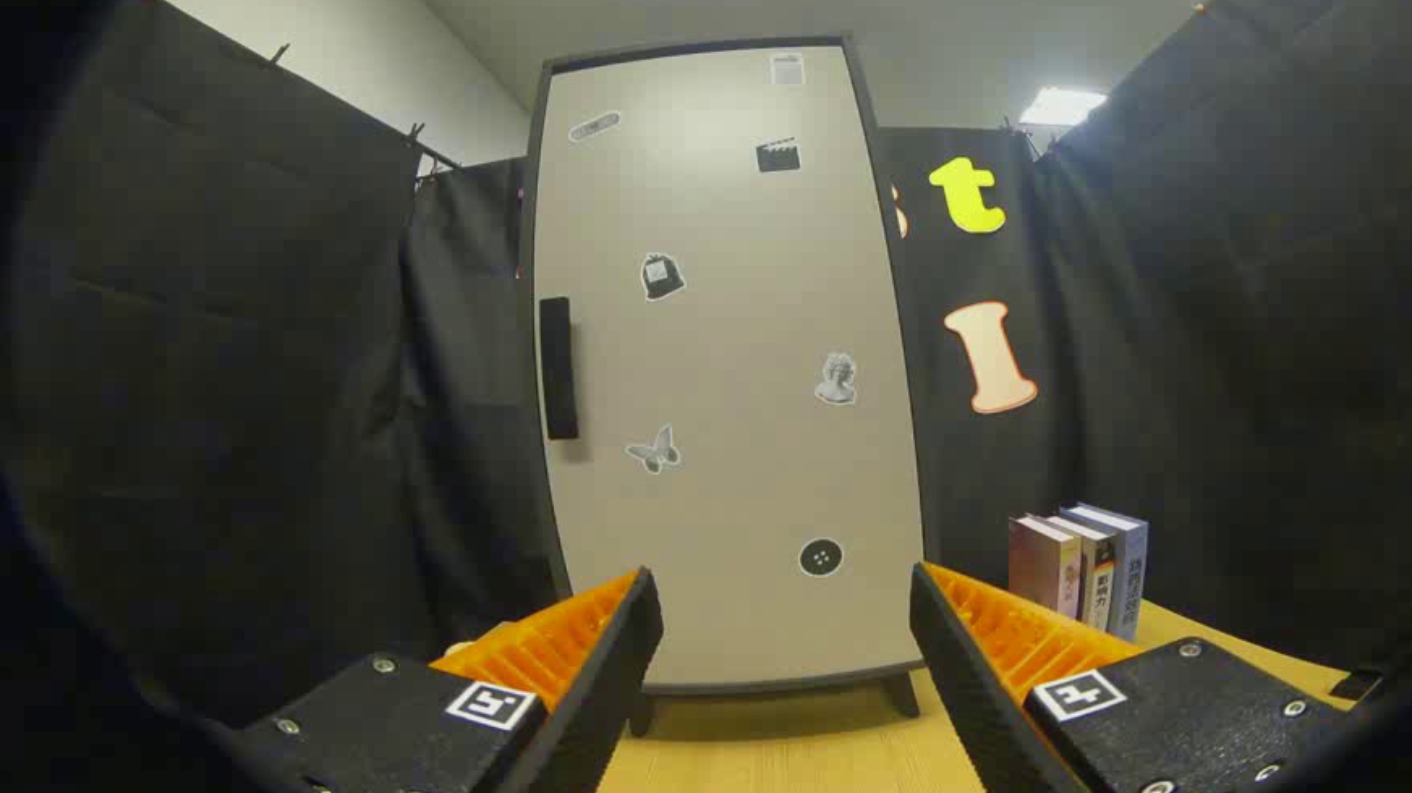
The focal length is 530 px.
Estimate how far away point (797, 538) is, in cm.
42.9
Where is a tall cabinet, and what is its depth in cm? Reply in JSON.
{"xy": [727, 381], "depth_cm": 44.4}
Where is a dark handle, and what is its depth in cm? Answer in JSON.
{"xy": [559, 369], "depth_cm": 42.8}
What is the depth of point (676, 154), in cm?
47.0
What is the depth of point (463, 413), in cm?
106.7
